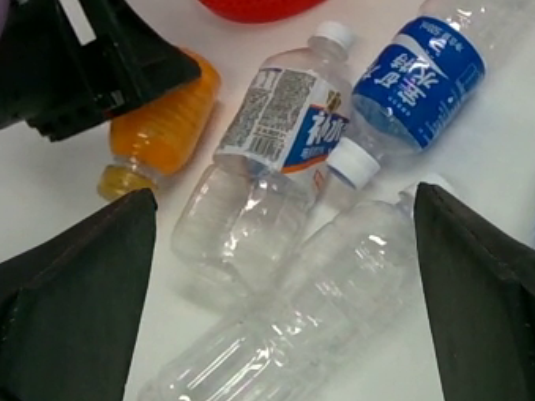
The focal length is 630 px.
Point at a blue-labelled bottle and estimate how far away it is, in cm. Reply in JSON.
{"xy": [414, 89], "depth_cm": 37.8}
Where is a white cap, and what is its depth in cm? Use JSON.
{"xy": [351, 160], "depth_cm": 38.5}
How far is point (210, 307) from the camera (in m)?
0.408
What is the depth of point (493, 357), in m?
0.089
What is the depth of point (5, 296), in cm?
8.4
